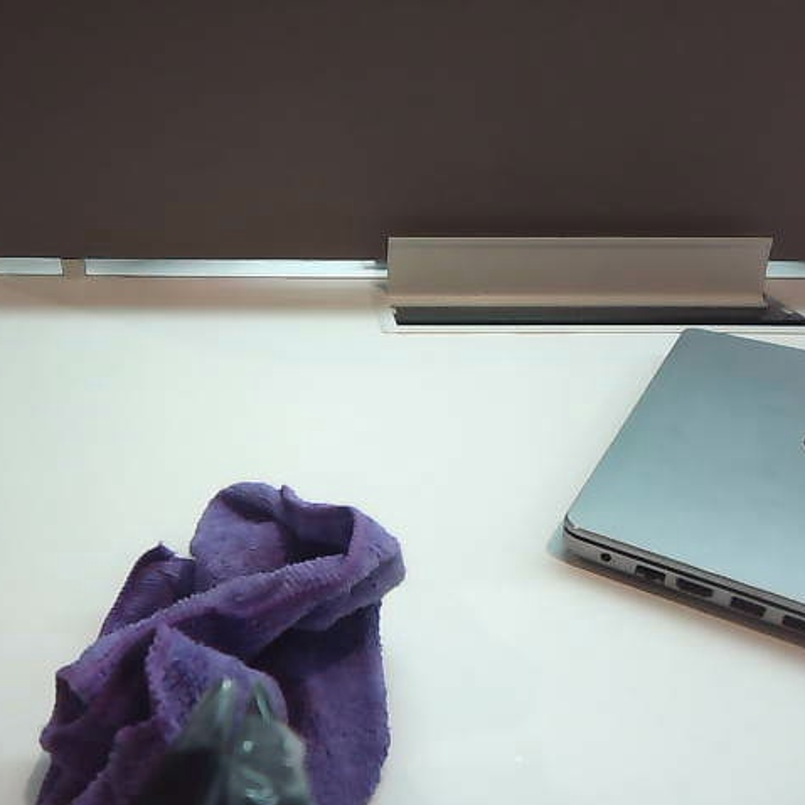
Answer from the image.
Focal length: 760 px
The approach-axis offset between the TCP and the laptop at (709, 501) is 26.4cm.
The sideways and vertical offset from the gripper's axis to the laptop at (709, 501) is 21.3cm right and 15.8cm down.
